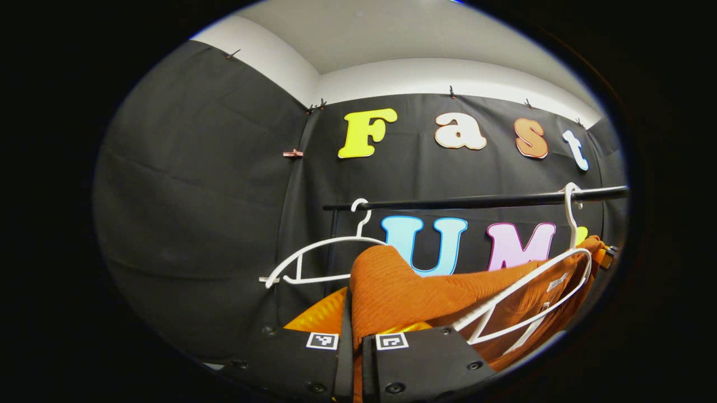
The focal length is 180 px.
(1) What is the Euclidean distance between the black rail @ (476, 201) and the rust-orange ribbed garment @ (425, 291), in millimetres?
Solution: The distance is about 162 mm.
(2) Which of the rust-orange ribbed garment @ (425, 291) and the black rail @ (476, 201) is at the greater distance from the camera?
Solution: It would be the black rail.
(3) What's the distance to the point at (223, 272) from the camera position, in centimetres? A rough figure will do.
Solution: Estimated at 52 cm.
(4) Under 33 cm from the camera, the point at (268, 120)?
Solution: No.
